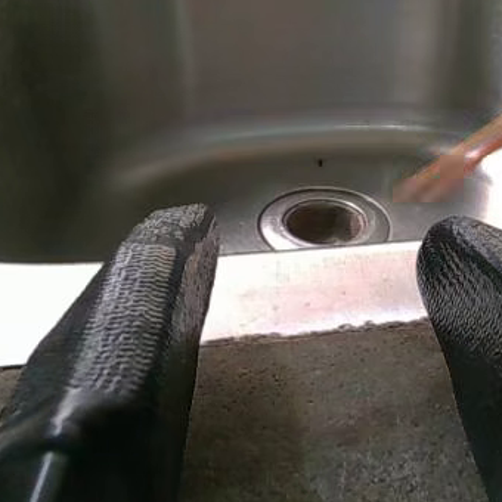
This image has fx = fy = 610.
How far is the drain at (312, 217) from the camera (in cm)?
50.2
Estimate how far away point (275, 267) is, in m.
0.116
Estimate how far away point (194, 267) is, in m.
0.086
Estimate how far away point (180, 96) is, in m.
0.528
